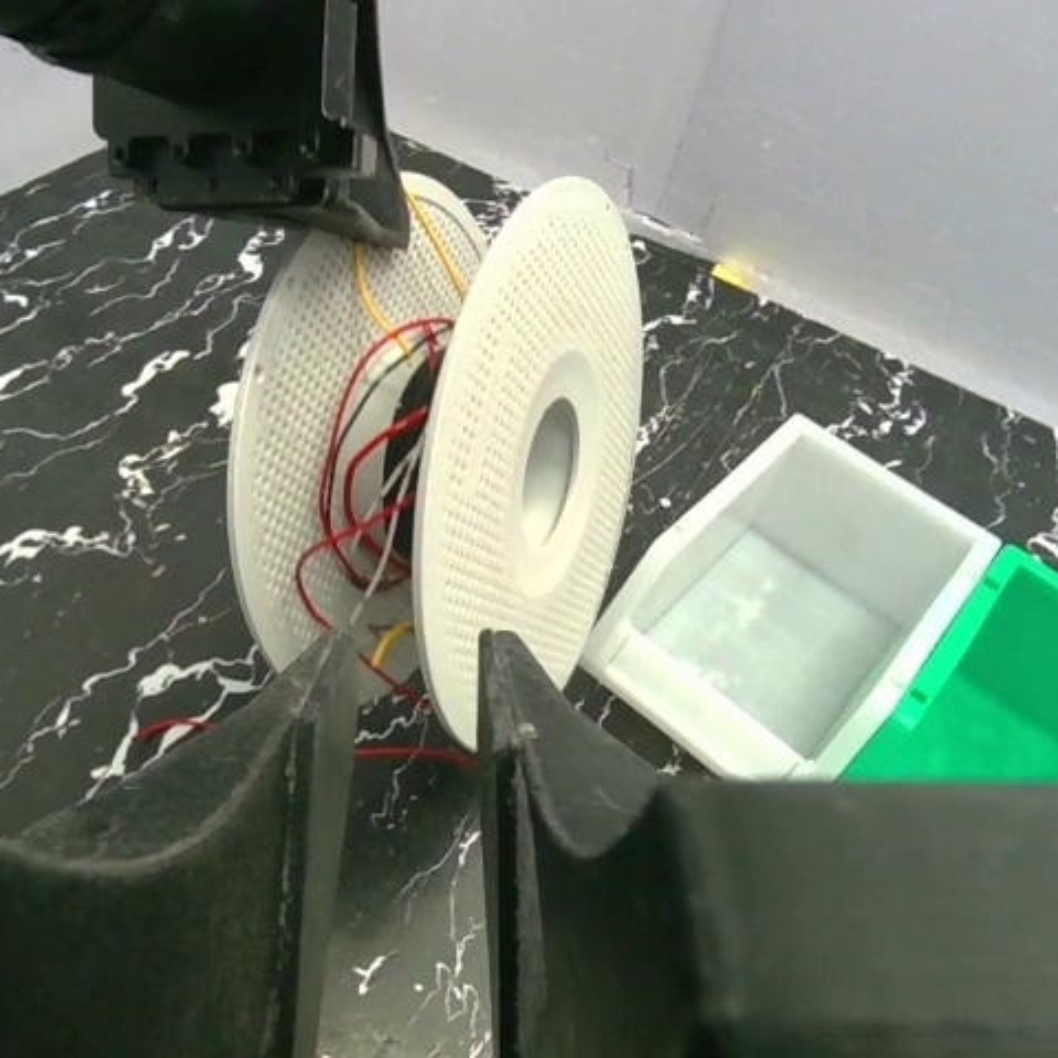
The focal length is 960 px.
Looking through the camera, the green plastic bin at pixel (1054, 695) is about 0.477 m away.
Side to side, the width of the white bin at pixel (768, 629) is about 0.120 m.
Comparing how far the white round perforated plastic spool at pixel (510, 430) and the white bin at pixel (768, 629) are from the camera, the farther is the white bin.
